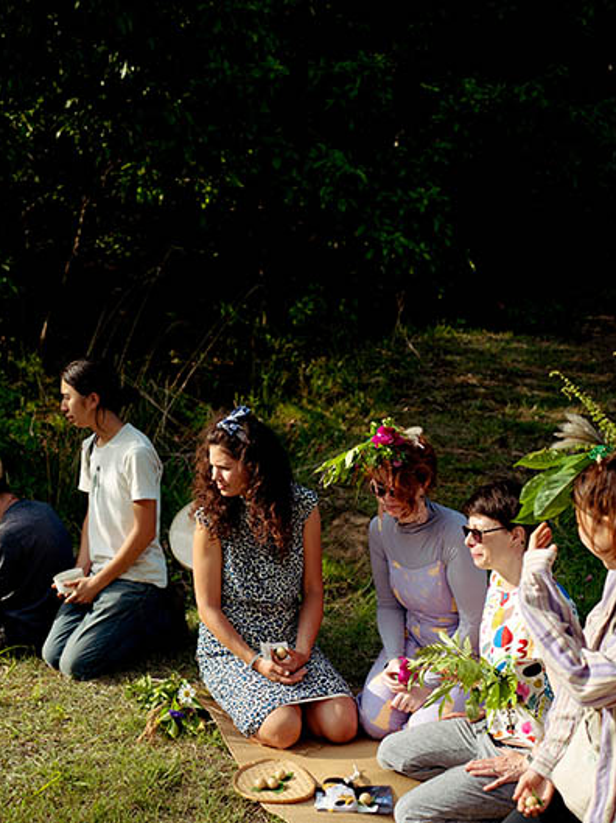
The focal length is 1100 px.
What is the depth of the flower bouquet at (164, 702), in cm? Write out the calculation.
Opposite edges: (126, 686), (210, 731)
True size ≈ 41.5 cm
Apparent size = √((210 − 126)² + (731 − 686)²) = 95 px
Distance = focal length × true size ÷ apparent size = 1100 × 41.5 ÷ 95 = 480.5 cm
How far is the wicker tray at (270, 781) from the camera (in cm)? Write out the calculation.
Opposite edges: (233, 783), (317, 783)
True size ≈ 32.6 cm
Apparent size = 317 − 233 = 84 px
Distance = focal length × true size ÷ apparent size = 1100 × 32.6 ÷ 84 = 426.9 cm
